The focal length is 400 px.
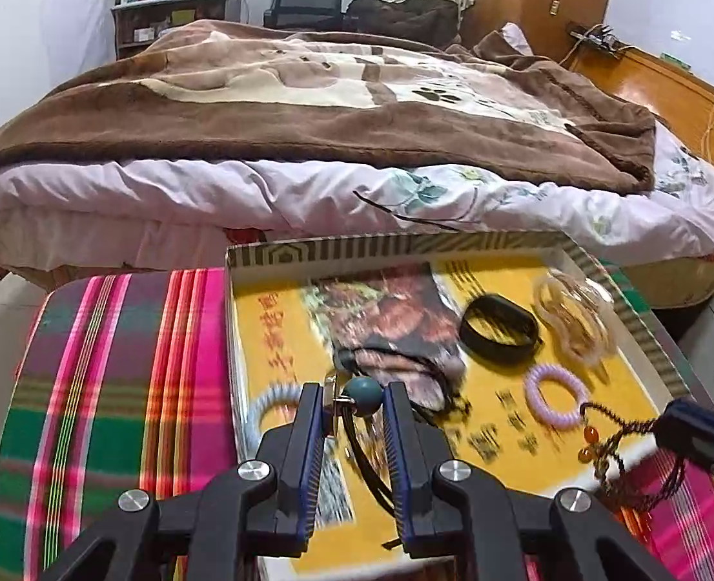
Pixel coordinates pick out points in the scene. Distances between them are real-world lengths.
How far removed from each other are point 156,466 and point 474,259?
304 mm

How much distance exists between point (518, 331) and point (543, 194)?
413 mm

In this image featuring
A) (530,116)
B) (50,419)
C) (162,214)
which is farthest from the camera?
(530,116)

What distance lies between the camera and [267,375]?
24.5 centimetres

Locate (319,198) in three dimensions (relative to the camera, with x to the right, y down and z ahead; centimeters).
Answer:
(-5.1, -12.7, 53.5)

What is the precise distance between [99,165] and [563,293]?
612 mm

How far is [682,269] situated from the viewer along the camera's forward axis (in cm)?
72.5

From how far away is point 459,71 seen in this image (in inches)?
52.97

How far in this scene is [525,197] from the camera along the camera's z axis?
59.1 centimetres

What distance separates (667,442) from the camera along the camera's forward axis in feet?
0.425

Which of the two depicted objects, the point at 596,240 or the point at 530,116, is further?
the point at 530,116

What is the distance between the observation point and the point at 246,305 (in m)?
0.287

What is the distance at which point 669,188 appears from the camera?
32.75 inches

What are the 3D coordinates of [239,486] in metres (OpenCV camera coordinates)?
(-0.025, 0.041, 0.073)

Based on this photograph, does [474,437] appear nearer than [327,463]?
No

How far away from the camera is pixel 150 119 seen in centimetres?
58.6

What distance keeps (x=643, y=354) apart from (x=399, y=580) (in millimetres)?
269

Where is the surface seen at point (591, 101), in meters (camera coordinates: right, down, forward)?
(0.873, -0.703, 1.171)

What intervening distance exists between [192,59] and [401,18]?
1.650 meters

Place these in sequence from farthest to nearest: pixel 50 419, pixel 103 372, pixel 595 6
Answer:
pixel 595 6 > pixel 103 372 > pixel 50 419

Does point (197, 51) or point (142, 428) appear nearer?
point (142, 428)

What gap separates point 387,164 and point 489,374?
438 millimetres

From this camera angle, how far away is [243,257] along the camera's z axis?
0.950ft
